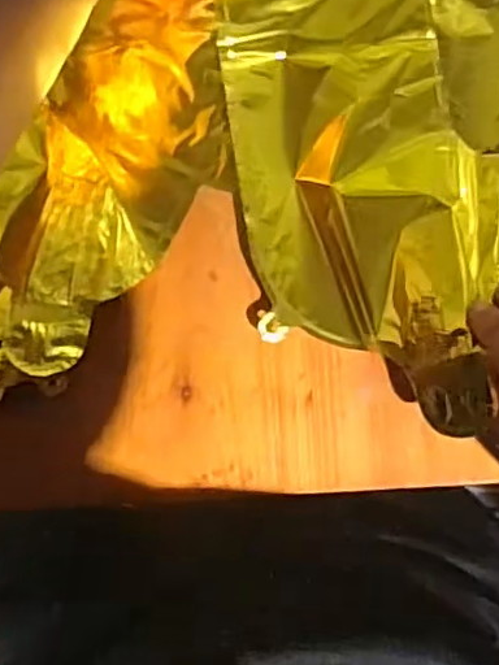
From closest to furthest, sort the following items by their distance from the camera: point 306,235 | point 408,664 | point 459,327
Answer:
point 408,664 → point 459,327 → point 306,235

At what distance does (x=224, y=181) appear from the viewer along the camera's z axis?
16.01 inches

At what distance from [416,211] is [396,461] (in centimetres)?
13.6

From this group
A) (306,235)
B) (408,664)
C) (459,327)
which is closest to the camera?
(408,664)

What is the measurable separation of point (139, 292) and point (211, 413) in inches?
3.04

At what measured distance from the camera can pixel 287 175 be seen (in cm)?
39.5

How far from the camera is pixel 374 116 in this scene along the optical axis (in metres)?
0.39

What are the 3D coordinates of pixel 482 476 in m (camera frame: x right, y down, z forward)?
(0.124, 0.076, 0.383)

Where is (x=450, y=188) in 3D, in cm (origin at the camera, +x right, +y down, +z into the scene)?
(10.8, -7.8, 37.8)

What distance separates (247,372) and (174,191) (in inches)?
4.32

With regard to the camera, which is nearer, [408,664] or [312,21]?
[408,664]

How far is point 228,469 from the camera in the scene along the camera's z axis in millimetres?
402

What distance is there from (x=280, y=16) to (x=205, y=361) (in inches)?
7.94

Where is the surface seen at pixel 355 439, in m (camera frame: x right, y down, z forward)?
(0.058, 0.057, 0.395)

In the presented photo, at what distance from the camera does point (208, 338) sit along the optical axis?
406 millimetres

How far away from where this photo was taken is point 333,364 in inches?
15.60

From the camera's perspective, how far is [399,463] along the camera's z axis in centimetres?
39.2

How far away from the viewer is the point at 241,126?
395mm

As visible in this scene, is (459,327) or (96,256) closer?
(459,327)

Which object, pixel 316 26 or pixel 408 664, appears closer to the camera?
pixel 408 664

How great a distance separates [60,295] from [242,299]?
0.313 feet

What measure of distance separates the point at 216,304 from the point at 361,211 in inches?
3.76

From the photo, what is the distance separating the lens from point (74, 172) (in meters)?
0.41
